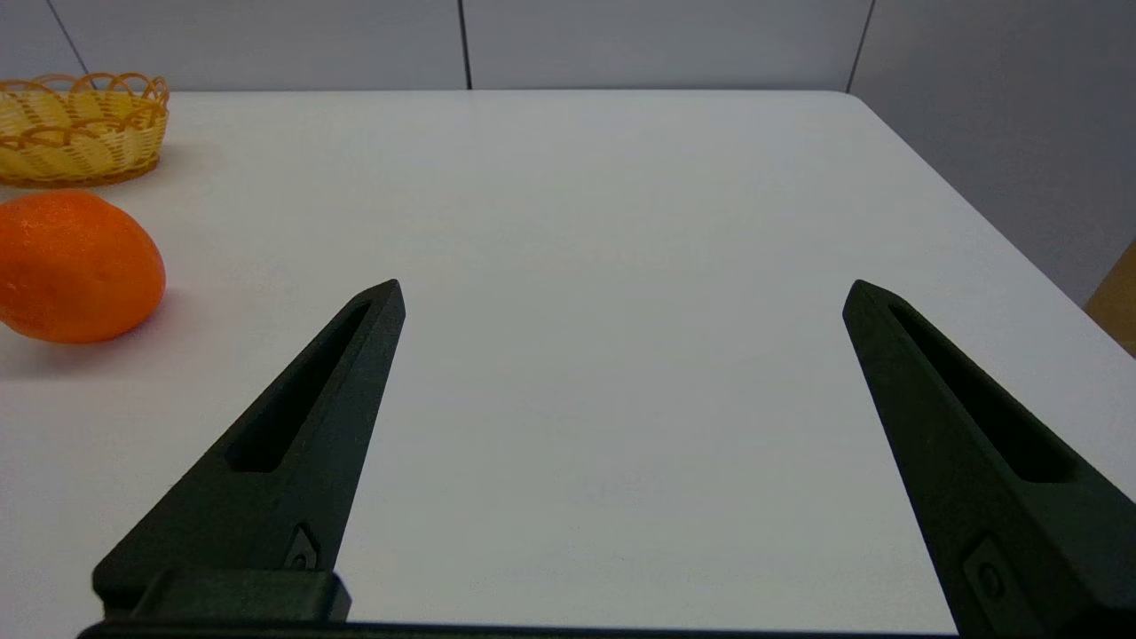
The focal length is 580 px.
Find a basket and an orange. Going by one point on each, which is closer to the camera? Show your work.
Basket: at (92, 130), depth ≈ 45.6 cm
Orange: at (81, 258), depth ≈ 28.9 cm
Comparison: 28.9 < 45.6
Answer: orange
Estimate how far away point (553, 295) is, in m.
0.352
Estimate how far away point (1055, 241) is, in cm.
71.1
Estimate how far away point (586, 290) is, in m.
0.354
